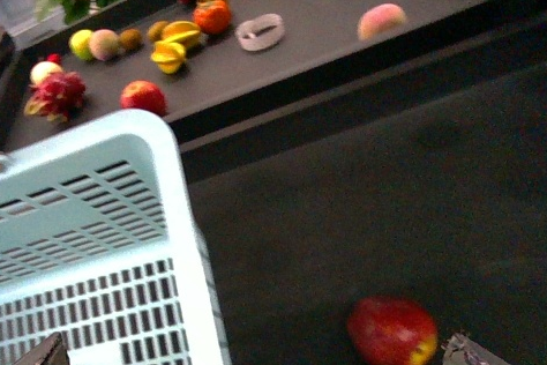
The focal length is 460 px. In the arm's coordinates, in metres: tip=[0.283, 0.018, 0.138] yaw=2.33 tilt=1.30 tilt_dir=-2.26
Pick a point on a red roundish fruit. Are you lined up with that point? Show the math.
Red roundish fruit: at (394, 334)
Going straight down, the gripper lands: below the image
Error right in the image ≈ 0.046 m
Error up in the image ≈ 0.189 m
Image right, in the arm's axes = (cos(yaw), sin(yaw)) = (cos(2.33), sin(2.33)) = (-0.688, 0.725)
Image up, in the arm's axes = (-sin(yaw), cos(yaw)) = (-0.725, -0.688)
Move = error right * image right + error up * image up = 0.046 * (-0.688, 0.725) + 0.189 * (-0.725, -0.688) = (-0.169, -0.097) m
New position = tip + move = (0.283, 0.018) + (-0.169, -0.097) = (0.114, -0.079) m
Distance to move = sqrt((-0.169)^2 + (-0.097)^2) = 0.195 m
Lined up (within 0.02 m)? 0.195 >= 0.02, so no
